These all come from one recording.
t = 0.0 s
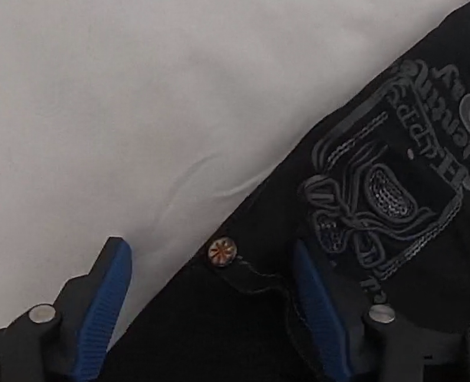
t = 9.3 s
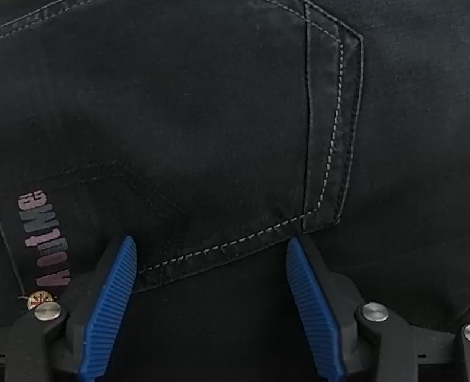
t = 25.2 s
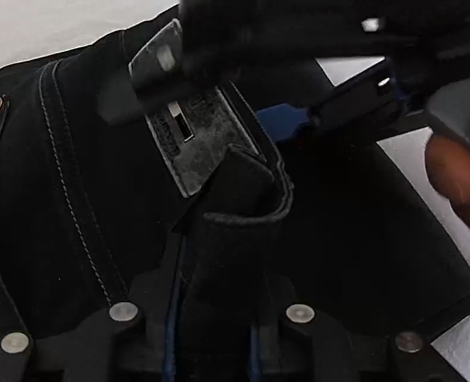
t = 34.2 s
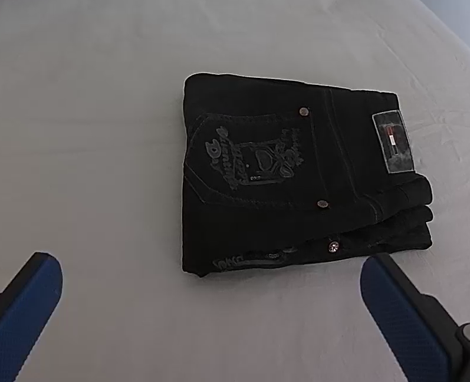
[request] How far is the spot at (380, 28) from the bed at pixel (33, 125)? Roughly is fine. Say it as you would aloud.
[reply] sixty-two centimetres
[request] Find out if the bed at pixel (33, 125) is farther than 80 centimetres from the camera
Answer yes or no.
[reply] no
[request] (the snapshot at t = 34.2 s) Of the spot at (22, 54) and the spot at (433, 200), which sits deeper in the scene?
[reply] the spot at (22, 54)
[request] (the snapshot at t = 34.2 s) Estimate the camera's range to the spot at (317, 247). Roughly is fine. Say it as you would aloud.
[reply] thirty-two centimetres
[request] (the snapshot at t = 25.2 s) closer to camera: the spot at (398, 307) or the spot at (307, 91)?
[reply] the spot at (398, 307)
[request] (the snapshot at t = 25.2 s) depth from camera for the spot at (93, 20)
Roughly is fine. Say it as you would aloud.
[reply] twenty-seven centimetres
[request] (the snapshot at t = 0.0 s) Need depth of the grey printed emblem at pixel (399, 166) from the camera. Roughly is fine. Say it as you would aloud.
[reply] twelve centimetres
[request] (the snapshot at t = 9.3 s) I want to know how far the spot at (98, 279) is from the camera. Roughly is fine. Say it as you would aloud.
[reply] nine centimetres
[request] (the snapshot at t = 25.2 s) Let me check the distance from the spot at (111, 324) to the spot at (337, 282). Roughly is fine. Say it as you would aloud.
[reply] ten centimetres
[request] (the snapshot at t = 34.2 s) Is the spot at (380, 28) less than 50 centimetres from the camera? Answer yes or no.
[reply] no
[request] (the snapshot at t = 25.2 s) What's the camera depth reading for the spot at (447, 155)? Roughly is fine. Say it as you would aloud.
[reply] nine centimetres
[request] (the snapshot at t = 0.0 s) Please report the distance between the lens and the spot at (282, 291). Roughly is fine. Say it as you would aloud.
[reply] eleven centimetres
